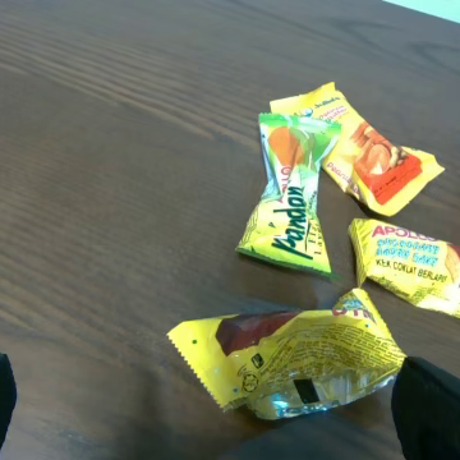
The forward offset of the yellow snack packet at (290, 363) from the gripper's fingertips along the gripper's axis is 6.7cm.
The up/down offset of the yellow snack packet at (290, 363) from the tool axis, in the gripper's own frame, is 6.0cm down.
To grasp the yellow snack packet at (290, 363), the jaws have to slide right.
